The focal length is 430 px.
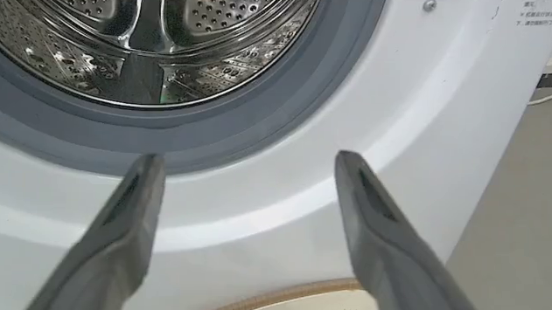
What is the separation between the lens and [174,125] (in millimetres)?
401

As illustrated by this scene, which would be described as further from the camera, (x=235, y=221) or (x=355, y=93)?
(x=235, y=221)

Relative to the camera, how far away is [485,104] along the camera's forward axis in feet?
1.13

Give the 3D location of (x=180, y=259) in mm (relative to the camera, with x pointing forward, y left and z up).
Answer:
(418, 95, -103)

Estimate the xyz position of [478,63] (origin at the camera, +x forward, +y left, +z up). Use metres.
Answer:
(0.317, -0.149, 0.068)

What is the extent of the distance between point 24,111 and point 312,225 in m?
0.27

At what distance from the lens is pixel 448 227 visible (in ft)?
1.47

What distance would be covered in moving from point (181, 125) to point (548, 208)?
710 mm

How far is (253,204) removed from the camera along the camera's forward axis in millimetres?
407

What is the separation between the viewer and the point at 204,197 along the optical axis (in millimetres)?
394

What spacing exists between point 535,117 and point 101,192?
37.93 inches

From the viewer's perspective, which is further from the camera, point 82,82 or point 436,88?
point 82,82

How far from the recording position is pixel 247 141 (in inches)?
14.01

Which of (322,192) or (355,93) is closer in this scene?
(355,93)

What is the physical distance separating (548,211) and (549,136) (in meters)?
0.23

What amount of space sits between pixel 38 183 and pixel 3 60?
4.43 inches

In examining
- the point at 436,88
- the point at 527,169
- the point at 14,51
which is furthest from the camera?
the point at 527,169

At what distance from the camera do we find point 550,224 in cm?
75.8

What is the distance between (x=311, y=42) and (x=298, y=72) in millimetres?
26

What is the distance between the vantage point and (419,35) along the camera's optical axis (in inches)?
12.44

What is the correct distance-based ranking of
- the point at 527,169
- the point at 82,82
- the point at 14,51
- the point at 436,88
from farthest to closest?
1. the point at 527,169
2. the point at 82,82
3. the point at 14,51
4. the point at 436,88

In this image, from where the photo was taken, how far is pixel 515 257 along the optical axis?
705mm

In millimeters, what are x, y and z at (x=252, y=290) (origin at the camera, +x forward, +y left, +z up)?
(472, 28, -149)
